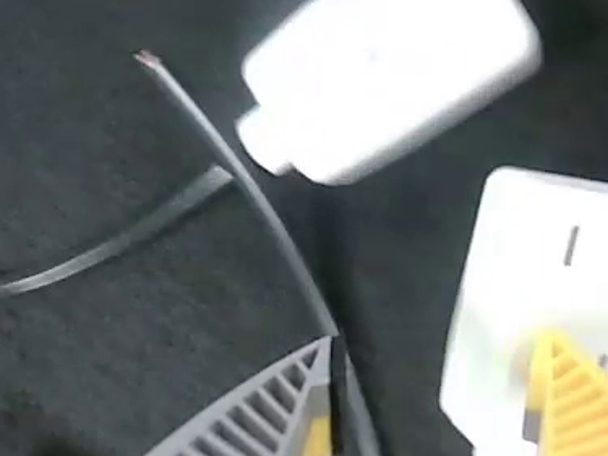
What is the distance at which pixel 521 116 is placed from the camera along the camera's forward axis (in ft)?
0.47

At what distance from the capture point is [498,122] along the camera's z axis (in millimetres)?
145

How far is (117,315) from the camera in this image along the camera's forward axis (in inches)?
6.95

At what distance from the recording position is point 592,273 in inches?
4.68

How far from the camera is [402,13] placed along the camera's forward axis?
0.13 metres

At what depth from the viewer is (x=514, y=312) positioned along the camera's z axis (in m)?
0.12

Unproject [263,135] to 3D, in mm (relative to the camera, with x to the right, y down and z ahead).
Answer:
(-8, -18, 145)

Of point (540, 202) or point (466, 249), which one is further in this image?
point (466, 249)

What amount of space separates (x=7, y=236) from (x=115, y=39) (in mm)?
54

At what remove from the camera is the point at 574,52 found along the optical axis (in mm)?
139

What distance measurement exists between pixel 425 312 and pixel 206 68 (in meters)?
0.07

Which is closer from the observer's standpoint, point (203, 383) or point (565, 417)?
point (565, 417)

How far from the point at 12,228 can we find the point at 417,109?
10.7cm

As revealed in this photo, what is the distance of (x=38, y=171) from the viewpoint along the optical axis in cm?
18.1

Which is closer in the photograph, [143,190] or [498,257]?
[498,257]

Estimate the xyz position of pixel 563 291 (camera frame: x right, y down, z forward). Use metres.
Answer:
(0.043, 0.011, 0.120)

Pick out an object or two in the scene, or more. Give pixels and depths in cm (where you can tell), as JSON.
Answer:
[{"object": "thin grey wire", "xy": [307, 286]}, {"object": "white outlet socket", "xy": [566, 265], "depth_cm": 11.9}]

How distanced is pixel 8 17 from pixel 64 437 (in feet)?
0.33
